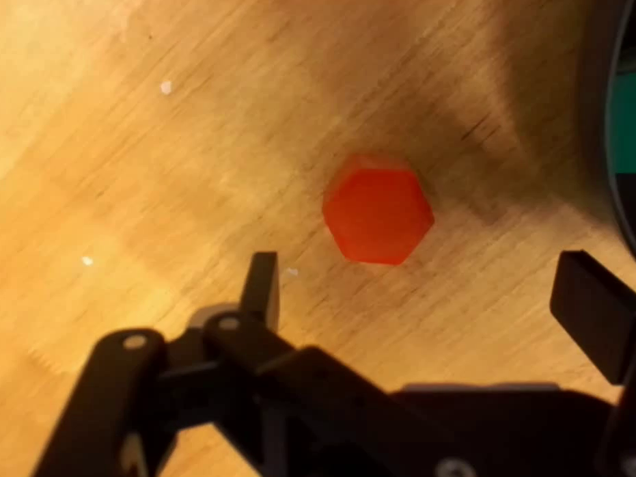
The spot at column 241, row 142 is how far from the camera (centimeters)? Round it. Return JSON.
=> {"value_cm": 20}
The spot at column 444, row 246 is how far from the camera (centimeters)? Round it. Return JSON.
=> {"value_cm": 21}
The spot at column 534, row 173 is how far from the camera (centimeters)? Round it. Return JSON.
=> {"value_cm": 19}
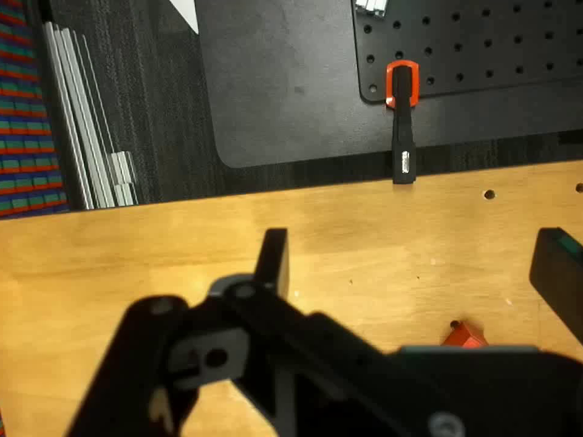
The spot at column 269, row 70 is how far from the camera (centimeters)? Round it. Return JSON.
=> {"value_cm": 45}
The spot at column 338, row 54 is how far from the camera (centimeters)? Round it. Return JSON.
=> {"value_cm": 44}
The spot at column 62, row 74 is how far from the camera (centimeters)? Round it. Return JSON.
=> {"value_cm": 147}
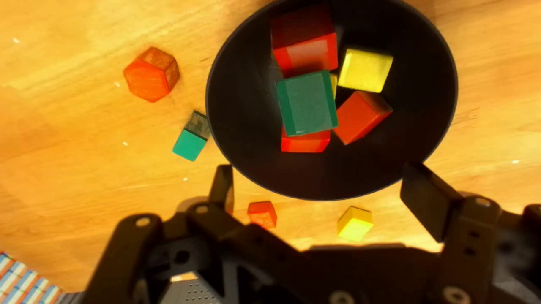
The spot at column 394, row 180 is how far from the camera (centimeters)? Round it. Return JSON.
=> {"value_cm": 25}
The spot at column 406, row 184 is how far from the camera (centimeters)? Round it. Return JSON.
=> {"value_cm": 15}
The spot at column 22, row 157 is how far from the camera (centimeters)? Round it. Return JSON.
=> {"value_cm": 38}
